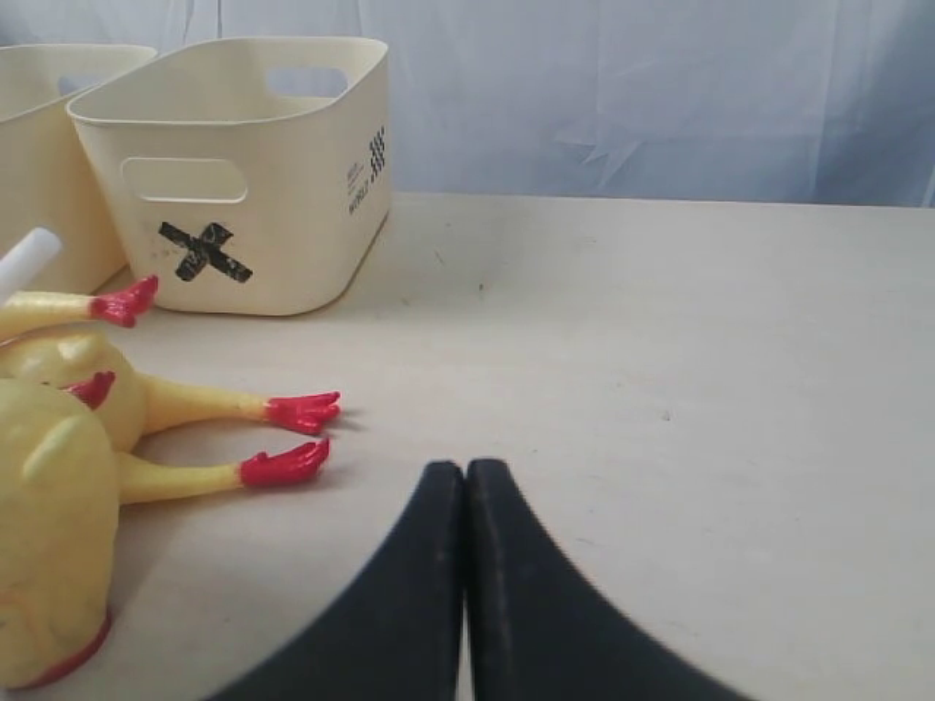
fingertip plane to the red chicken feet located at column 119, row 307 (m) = 0.21
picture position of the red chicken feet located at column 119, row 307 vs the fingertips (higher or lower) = higher
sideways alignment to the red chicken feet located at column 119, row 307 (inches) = left by 6
